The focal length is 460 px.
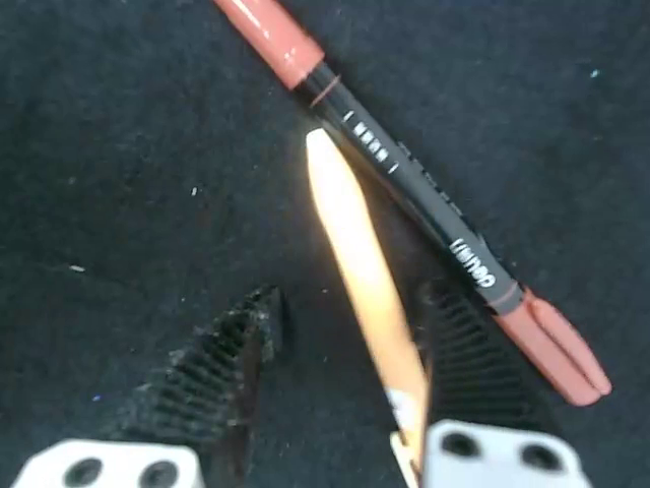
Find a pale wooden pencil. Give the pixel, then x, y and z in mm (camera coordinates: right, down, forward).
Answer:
(355, 245), at (9, 2, 111)

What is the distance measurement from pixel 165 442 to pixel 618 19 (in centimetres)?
13.3

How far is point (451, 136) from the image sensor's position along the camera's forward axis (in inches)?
4.42

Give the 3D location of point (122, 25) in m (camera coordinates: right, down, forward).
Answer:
(-0.043, -0.046, 0.100)

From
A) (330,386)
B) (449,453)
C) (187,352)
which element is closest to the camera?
(449,453)

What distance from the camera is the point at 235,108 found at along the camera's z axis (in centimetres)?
10.7

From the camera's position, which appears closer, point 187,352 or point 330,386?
point 187,352

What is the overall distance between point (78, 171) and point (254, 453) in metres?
0.09

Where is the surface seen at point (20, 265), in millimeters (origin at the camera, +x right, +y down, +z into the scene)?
(-73, 7, 113)

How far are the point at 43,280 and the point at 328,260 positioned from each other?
71 mm

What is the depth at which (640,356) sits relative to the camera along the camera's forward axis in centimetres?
13.4

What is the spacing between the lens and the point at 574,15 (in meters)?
0.11

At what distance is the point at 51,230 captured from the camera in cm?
11.1

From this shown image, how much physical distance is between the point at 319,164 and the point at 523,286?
2.38 inches

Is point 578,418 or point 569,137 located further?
point 578,418

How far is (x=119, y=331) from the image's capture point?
120 millimetres

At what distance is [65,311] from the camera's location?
0.384 feet

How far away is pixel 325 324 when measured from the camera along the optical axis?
0.12 meters
